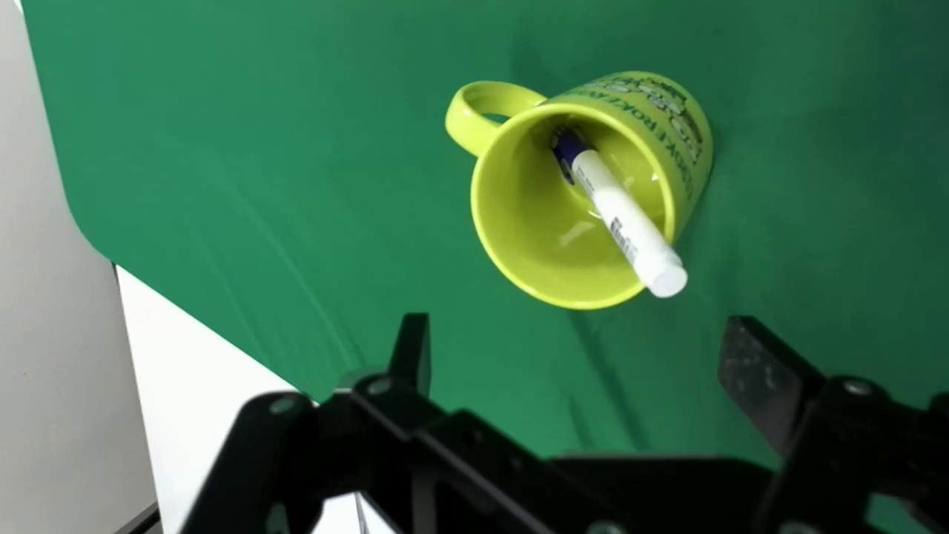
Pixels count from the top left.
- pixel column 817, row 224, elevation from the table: 0.0 centimeters
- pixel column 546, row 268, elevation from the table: 7.7 centimeters
